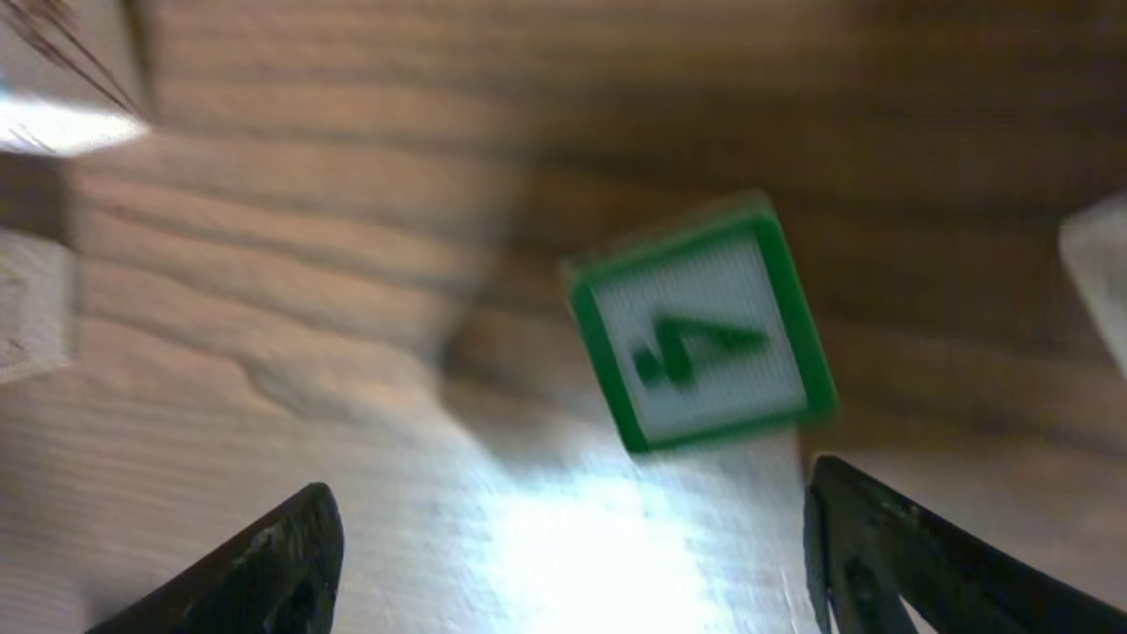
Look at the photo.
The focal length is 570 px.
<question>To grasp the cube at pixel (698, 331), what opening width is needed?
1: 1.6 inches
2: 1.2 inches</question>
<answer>2</answer>
